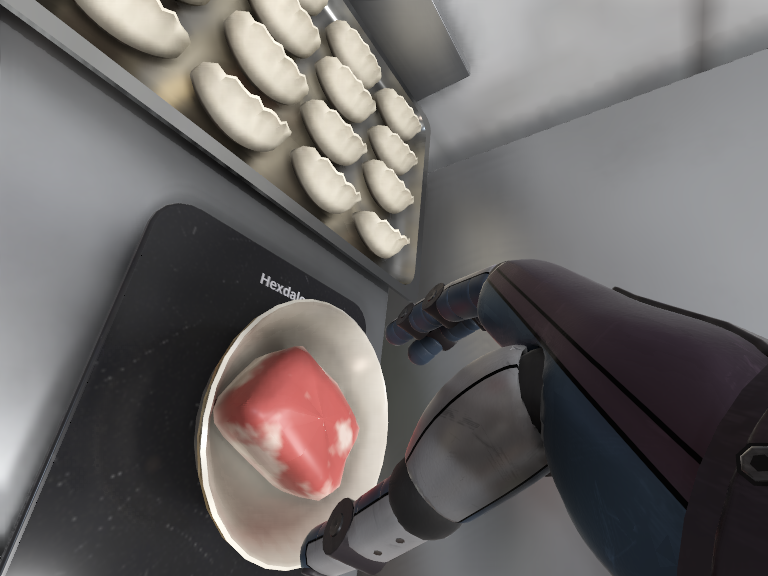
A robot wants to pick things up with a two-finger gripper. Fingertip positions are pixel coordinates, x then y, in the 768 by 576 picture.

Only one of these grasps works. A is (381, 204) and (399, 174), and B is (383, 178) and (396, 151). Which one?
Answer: A

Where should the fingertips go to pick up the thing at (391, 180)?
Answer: [[386, 214], [395, 165]]

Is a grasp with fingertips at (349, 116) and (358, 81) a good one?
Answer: Yes

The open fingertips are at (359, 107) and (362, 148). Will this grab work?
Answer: No

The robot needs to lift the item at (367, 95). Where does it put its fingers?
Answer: [[340, 109], [356, 74]]

